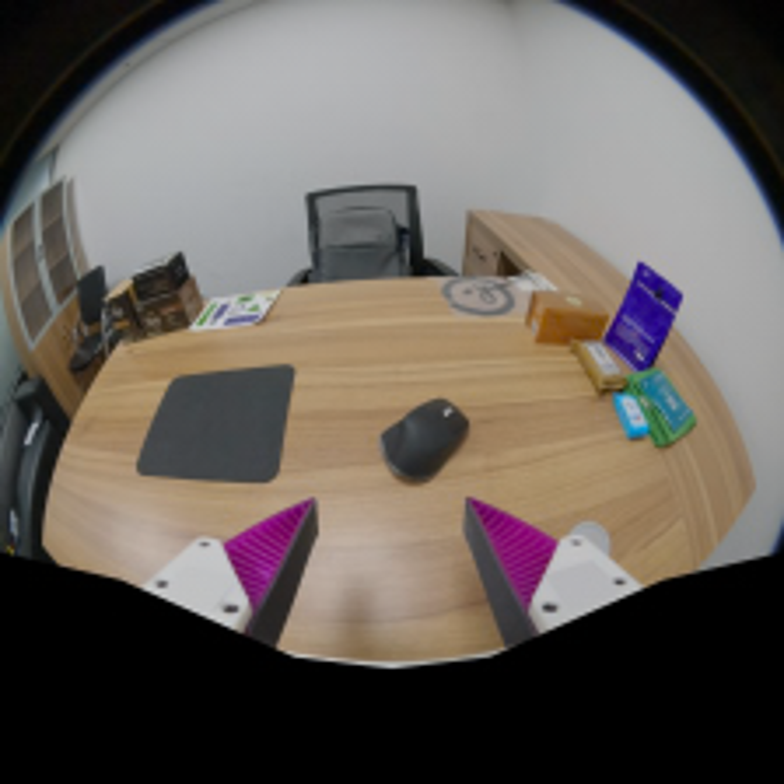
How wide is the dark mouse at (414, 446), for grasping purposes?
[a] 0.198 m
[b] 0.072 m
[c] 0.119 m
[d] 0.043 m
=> [b] 0.072 m
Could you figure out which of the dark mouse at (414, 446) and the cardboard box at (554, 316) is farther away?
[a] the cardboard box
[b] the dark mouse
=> [a] the cardboard box
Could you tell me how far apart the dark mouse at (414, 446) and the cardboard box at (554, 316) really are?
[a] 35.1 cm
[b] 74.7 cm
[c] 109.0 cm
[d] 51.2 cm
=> [a] 35.1 cm
